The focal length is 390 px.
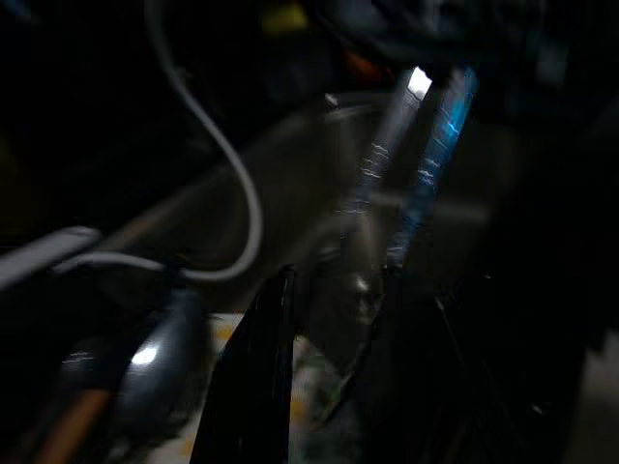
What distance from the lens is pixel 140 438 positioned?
0.689 feet

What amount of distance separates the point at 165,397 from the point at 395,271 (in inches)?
7.11

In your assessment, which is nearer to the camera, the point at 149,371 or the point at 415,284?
the point at 415,284

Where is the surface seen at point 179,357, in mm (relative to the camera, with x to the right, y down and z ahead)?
(-80, 74, 234)

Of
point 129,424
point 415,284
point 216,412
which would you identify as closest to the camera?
point 216,412

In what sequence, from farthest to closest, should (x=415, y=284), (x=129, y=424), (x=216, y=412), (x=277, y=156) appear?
1. (x=277, y=156)
2. (x=129, y=424)
3. (x=415, y=284)
4. (x=216, y=412)

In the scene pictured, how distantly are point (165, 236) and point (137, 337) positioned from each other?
26.9cm

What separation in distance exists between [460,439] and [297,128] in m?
0.626

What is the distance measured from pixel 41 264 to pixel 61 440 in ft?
0.344

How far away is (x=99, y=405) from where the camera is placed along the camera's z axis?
222 millimetres

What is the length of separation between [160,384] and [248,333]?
17.3cm

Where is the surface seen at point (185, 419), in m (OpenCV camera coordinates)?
(-0.073, 0.108, 0.224)

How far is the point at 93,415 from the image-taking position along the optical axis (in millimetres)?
219

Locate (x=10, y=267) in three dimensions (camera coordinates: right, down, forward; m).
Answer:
(-0.179, 0.019, 0.227)

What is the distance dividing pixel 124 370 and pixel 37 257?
0.299ft

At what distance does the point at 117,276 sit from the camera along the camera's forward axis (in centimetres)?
42.2

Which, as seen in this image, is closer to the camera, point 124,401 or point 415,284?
point 415,284

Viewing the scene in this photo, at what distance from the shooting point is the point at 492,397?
2.57 inches

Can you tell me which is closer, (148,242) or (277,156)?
(148,242)

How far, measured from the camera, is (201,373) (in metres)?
0.243

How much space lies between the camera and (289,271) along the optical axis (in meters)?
0.102

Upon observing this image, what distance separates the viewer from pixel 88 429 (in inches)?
8.43

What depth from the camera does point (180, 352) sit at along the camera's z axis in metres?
0.236
